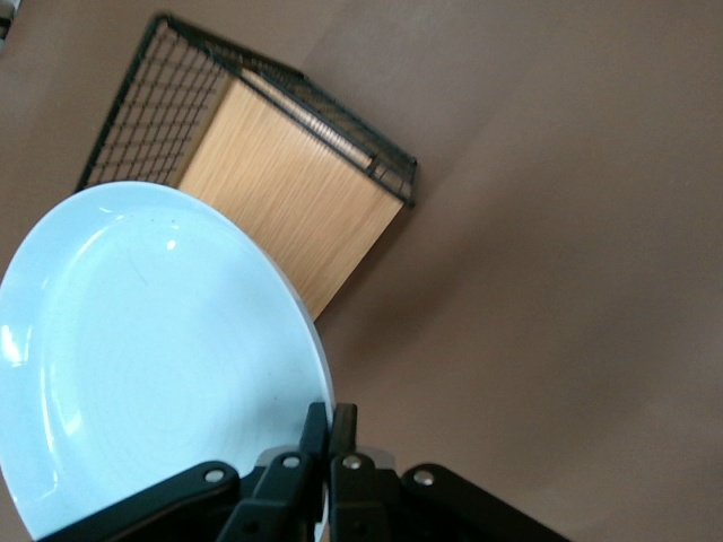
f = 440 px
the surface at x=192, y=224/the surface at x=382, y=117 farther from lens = surface at x=382, y=117
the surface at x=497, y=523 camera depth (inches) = 4
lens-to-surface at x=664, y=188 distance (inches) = 17
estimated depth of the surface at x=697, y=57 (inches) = 16
